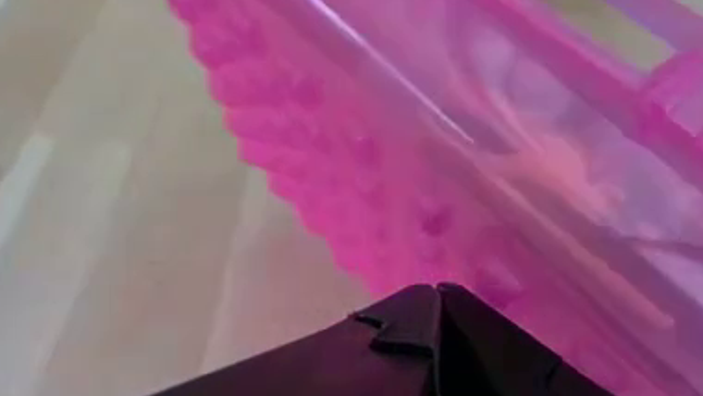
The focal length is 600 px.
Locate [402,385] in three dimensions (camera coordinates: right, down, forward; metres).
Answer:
(0.005, 0.020, 0.062)

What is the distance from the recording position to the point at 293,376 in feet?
0.198

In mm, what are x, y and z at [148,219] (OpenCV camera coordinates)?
(-79, 8, 236)

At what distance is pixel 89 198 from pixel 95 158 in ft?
0.071

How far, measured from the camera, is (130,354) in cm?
20.2

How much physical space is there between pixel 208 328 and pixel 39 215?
8.2 cm

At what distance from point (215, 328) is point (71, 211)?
7.6 centimetres

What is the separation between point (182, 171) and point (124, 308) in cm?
6.6

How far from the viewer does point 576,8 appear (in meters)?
0.376

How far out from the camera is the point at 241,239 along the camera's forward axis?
0.237 m

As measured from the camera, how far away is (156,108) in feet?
0.901

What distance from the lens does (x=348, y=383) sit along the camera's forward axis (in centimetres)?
6.0

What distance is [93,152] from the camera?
25.3cm

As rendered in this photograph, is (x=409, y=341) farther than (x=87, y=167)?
No

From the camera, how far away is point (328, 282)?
0.752 feet

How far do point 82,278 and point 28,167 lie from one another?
60 mm

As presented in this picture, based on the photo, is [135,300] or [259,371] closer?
[259,371]

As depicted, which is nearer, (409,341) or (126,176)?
(409,341)

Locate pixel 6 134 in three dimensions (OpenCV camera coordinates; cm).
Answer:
(-14.5, -2.7, 25.3)

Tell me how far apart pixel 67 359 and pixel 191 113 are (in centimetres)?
12.2

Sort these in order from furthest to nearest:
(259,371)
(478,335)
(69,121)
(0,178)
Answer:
(69,121), (0,178), (478,335), (259,371)

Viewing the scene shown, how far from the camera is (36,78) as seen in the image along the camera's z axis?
0.905 ft

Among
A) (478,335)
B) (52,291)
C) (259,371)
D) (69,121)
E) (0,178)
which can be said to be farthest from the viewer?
(69,121)
